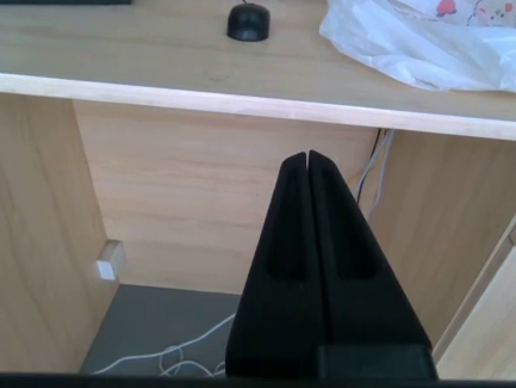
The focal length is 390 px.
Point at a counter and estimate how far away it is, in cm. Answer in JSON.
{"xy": [137, 65], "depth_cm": 38.4}
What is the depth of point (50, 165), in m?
0.832
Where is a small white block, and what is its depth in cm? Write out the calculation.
Position in the image: (112, 260)
Edge pixels: (103, 280), (117, 241)
Size in pixels = √((117 − 103)² + (280 − 241)²) = 41 px
Real size ≈ 12.2 cm
Distance = focal length × real size ÷ size in pixels = 390 × 12.2 ÷ 41 = 116.0 cm
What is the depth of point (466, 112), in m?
0.348
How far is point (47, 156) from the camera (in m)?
0.820
